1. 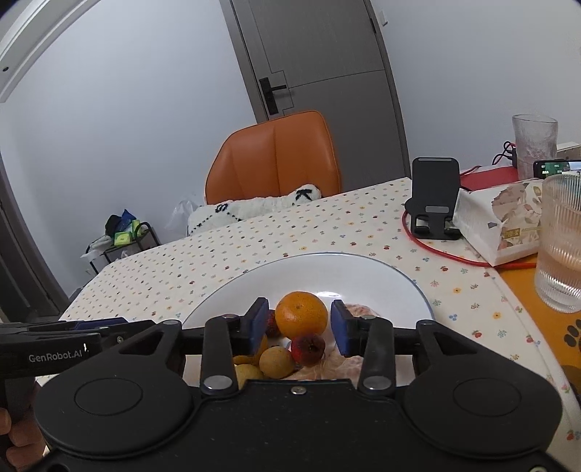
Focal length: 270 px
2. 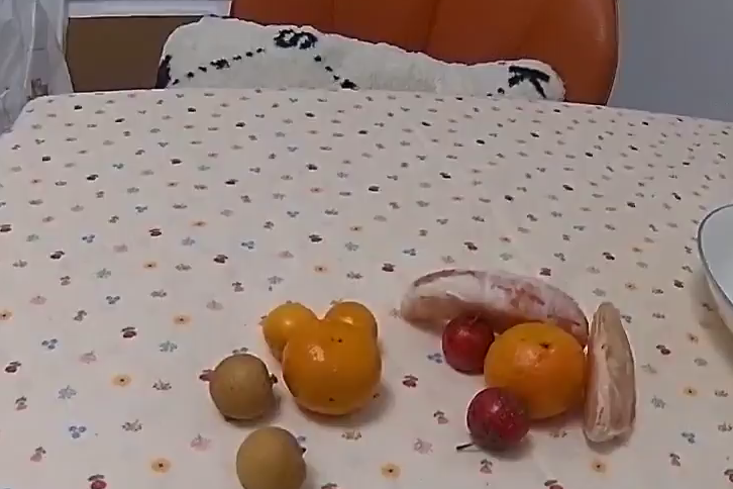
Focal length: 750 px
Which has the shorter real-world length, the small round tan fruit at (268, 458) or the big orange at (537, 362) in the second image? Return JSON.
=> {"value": "small round tan fruit"}
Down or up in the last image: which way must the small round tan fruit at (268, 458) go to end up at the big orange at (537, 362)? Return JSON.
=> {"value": "up"}
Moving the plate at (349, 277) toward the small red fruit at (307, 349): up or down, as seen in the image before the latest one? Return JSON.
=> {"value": "down"}
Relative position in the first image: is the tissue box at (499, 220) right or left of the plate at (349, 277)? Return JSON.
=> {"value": "right"}
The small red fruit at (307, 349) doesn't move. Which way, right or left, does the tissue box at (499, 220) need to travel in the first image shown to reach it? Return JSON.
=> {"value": "left"}
